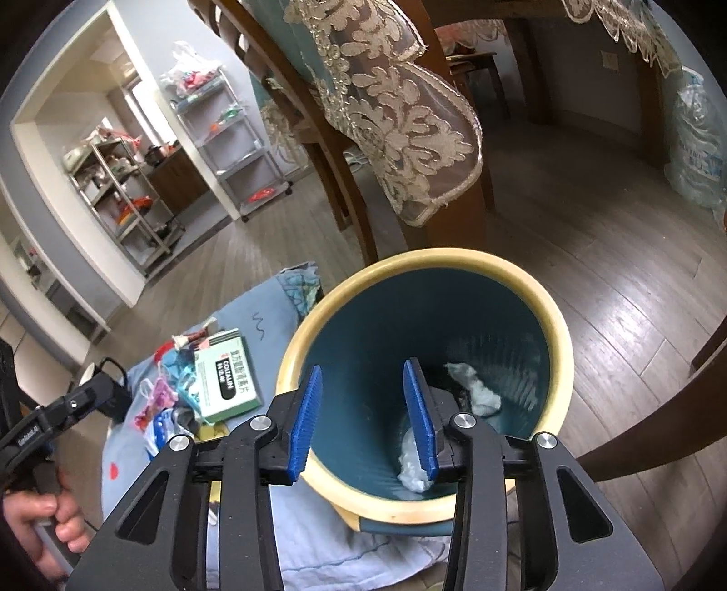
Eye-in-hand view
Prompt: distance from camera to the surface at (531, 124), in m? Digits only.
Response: 1.054

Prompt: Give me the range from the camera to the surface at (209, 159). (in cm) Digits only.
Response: 130.4

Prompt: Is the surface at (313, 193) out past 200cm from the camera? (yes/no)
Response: no

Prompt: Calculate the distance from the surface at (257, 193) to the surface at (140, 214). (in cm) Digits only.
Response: 117.0

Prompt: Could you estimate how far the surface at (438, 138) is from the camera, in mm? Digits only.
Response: 211

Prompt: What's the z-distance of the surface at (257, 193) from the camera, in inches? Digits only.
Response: 59.5

